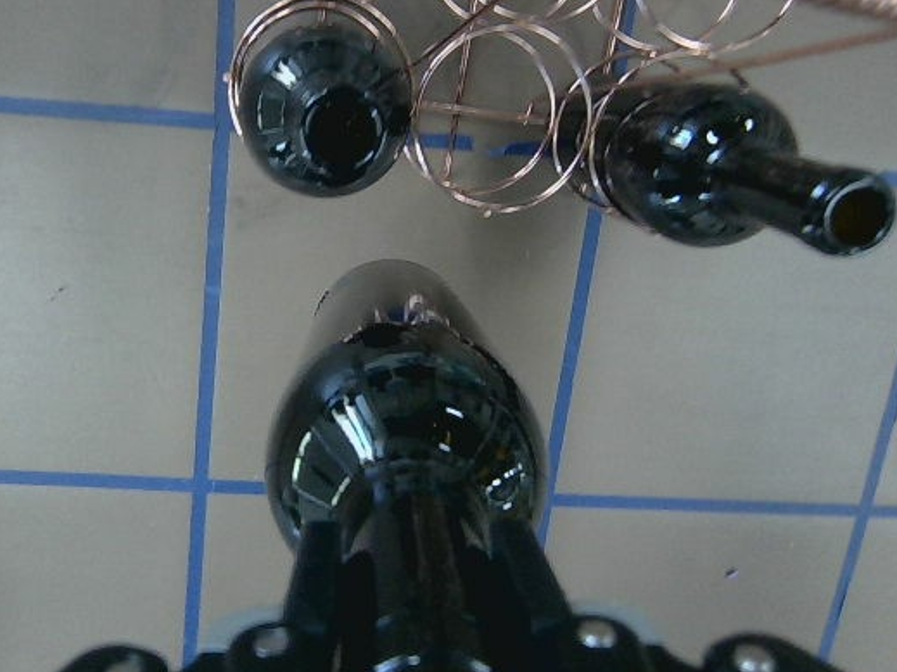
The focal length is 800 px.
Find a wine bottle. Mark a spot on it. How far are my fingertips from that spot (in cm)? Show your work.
Where the fingertips would meet: at (415, 569), depth ≈ 16.0 cm
Wine bottle: at (699, 163), depth ≈ 32.7 cm
Ahead = object depth − fingertip depth = 32.7 − 16.0 = 16.7 cm
Right of the fingertips ≈ 12.8 cm
Down from the fingertips ≈ -10.4 cm
Straight-line distance = √(ahead² + right² + down²) = √(16.7² + 12.8² + (-10.4)²) = 23.5 cm
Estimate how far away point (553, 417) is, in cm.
53.9
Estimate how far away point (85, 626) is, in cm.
55.2
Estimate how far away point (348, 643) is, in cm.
11.2
